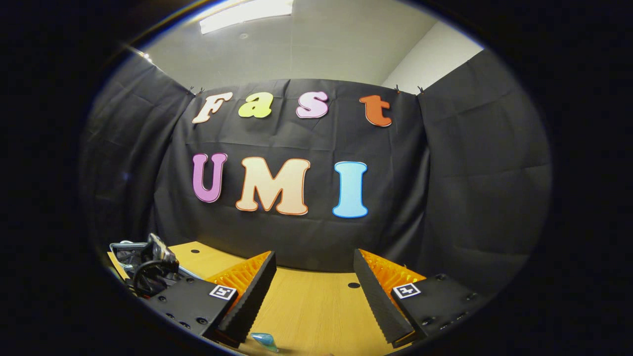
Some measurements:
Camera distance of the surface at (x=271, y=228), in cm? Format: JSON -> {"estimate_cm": 69.9}
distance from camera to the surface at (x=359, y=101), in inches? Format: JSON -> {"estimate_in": 33.1}
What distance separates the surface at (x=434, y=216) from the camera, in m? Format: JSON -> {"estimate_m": 0.656}
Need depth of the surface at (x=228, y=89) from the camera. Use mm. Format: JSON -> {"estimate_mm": 902}
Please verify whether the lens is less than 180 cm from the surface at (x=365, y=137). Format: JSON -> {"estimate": true}
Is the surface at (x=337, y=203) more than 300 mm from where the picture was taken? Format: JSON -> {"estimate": true}
